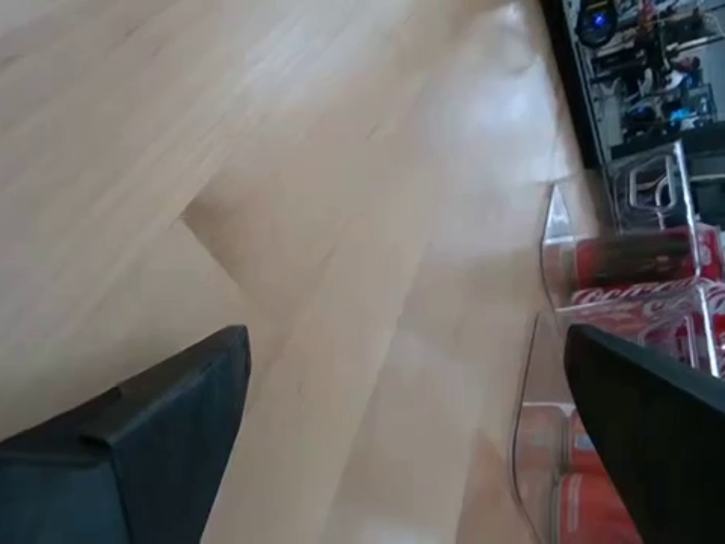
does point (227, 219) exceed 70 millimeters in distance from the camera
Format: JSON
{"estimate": true}
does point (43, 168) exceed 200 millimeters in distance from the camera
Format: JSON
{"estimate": false}
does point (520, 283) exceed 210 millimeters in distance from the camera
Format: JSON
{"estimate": true}
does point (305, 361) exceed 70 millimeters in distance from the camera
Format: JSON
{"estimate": true}
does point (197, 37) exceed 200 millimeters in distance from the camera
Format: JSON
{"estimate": false}
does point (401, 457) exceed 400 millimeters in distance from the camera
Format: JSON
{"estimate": false}
